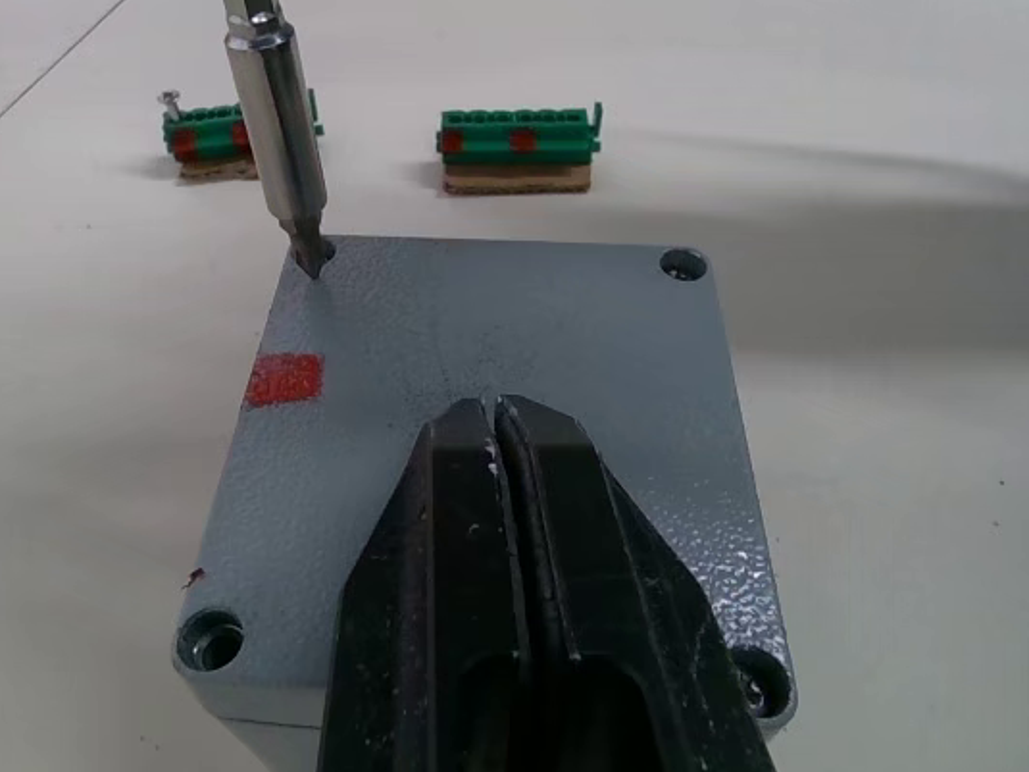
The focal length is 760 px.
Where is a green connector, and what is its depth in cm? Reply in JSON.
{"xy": [476, 135], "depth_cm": 22.3}
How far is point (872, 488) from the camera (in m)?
0.159
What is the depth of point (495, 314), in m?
0.117
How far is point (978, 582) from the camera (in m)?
0.145
